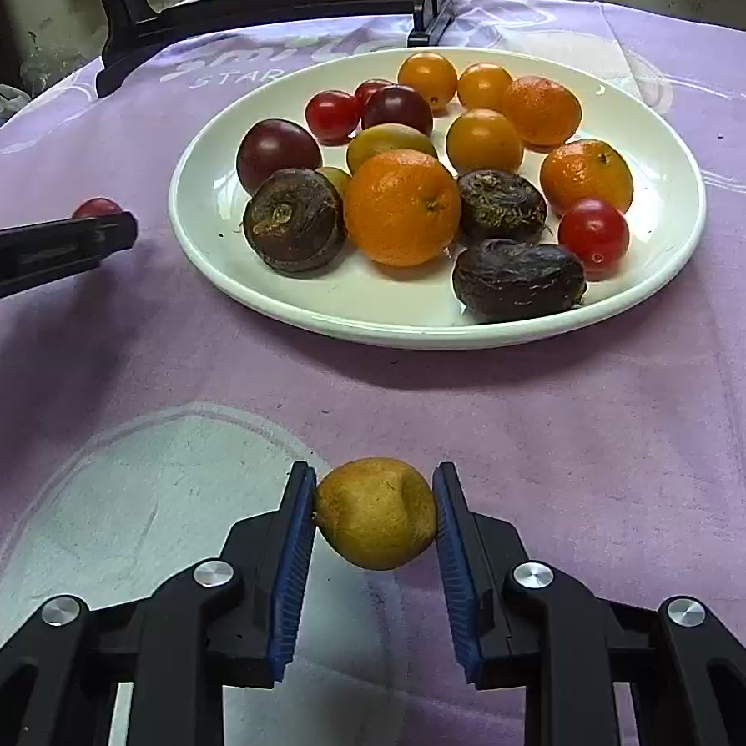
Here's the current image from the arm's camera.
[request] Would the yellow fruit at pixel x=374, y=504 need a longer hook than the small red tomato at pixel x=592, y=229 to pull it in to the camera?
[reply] no
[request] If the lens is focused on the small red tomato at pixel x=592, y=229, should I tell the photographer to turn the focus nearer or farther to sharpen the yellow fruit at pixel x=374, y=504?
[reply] nearer
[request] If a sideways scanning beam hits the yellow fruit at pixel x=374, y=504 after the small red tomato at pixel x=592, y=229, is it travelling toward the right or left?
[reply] left
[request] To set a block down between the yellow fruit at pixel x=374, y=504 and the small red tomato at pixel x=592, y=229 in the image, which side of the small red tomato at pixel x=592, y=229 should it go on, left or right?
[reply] left
